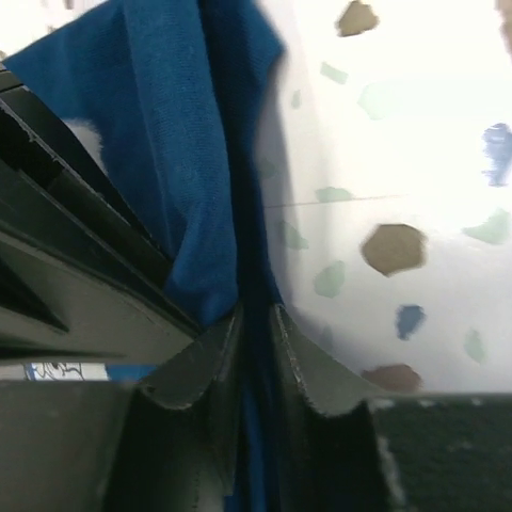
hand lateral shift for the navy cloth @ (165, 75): left 2.6cm
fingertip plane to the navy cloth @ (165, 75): 3.8cm
